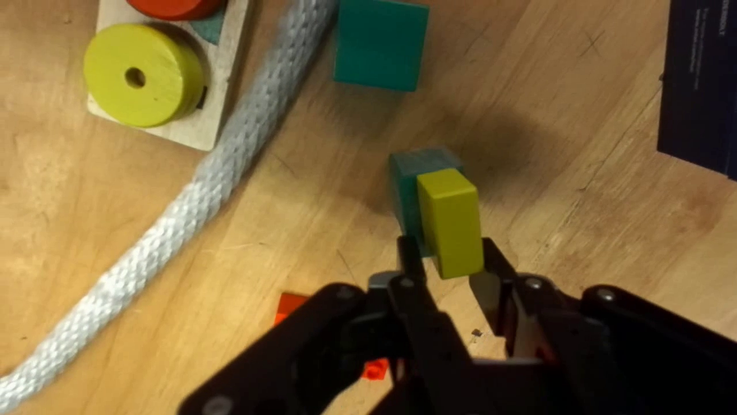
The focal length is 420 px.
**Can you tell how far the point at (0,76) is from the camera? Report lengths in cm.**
Close to 18.3 cm.

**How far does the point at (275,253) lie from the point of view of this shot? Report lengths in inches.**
It's 8.7 in away.

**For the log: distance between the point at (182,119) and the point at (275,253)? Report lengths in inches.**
Somewhere around 3.1 in.

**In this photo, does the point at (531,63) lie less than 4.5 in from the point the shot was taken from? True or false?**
False

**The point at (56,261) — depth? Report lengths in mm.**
It's 216 mm away.

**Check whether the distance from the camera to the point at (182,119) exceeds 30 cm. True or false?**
False

